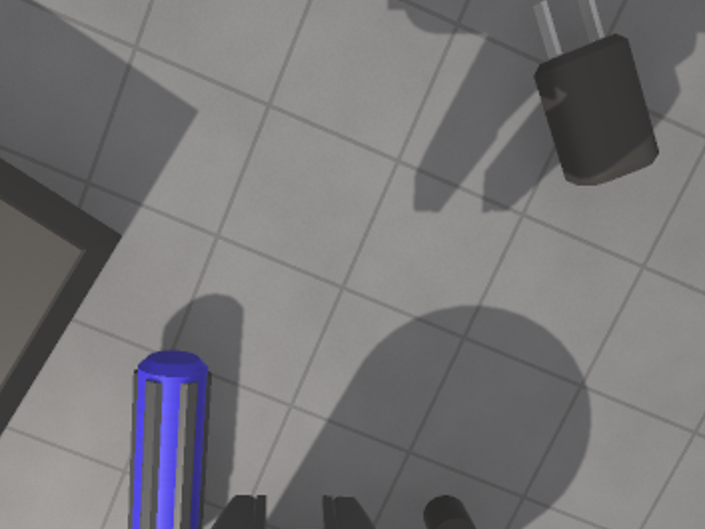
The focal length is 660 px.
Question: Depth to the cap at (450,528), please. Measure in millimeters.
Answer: ~216 millimeters

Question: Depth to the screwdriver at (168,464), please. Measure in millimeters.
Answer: ~197 millimeters

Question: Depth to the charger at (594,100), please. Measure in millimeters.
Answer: ~195 millimeters

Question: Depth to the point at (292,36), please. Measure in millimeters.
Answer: ~206 millimeters

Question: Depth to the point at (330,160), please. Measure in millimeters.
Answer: ~212 millimeters

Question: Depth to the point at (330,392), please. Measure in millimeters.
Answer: ~223 millimeters

